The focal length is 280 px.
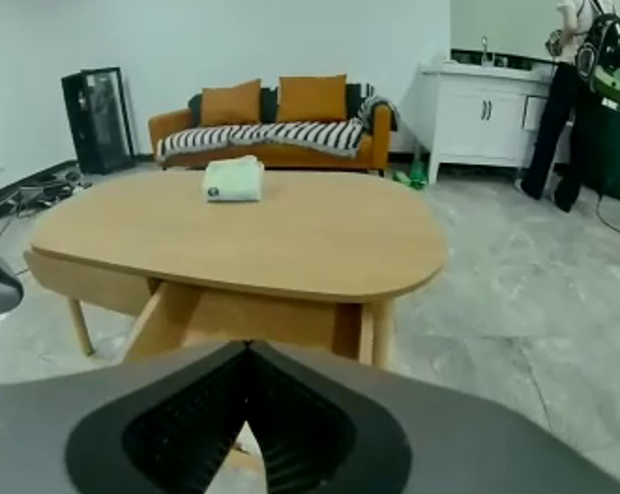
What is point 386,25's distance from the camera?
1766mm

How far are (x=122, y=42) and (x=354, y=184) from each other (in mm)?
2842

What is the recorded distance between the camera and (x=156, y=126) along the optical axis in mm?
1802

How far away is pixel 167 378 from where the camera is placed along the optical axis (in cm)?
7.7

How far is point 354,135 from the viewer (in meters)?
1.681

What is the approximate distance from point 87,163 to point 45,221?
2.517m

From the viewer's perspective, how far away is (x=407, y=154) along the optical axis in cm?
233.3

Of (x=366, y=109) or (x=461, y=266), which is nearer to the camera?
(x=461, y=266)

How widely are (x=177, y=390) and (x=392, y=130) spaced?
1831 mm

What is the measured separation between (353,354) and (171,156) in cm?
195.0

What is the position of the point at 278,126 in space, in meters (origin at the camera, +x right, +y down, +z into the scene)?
(-0.200, -0.830, 1.823)

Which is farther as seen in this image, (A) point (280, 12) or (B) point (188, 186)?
(A) point (280, 12)

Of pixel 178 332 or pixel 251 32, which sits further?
pixel 251 32

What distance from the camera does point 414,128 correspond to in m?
2.189

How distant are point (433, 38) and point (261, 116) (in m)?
1.503

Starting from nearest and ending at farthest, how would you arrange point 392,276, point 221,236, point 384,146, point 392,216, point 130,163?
point 392,276, point 221,236, point 392,216, point 384,146, point 130,163

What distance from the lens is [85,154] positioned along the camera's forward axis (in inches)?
87.27

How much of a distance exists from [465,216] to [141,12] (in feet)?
10.070

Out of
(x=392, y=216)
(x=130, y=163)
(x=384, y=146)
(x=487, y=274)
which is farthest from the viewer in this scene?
(x=130, y=163)

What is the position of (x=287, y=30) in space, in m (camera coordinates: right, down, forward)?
(-0.110, -1.689, 1.836)

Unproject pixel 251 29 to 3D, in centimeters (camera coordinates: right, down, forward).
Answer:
(-40.2, -175.2, 183.4)

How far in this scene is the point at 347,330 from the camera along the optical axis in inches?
17.85

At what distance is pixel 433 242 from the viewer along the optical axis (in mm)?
484
